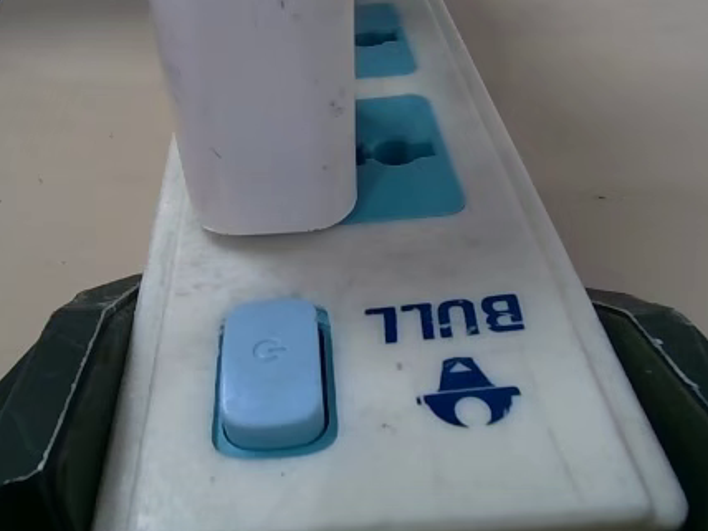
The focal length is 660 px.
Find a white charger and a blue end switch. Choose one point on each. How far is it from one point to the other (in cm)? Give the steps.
White charger: pixel (250, 40), depth ≈ 7.2 cm
Blue end switch: pixel (267, 369), depth ≈ 6.8 cm
Gap across the image ≈ 3.6 cm
Depth gap = 7.2 − 6.8 = 0.4 cm
Straight-line distance = √(gap across the image² + depth gap²) = √(3.6² + 0.4²) = 3.6 cm
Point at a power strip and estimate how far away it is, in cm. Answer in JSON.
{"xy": [440, 336], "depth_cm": 7.4}
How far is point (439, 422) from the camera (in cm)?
6.6
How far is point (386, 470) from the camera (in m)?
0.06
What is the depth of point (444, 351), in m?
0.07
